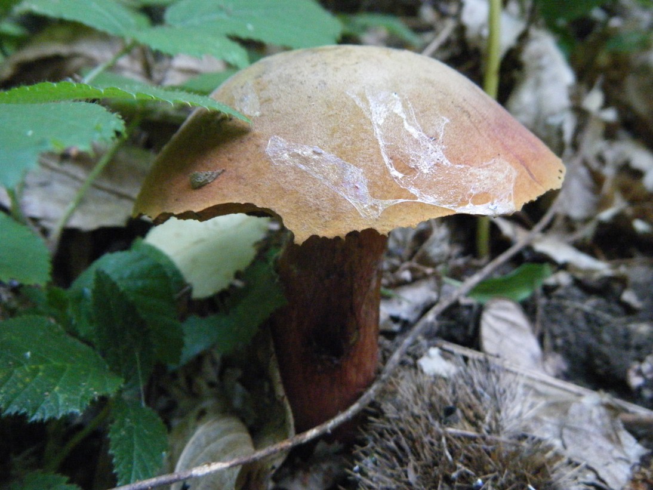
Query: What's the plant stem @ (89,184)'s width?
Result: 0.3cm
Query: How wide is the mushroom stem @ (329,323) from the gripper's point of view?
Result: 3.0cm
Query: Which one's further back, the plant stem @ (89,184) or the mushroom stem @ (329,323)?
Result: the plant stem
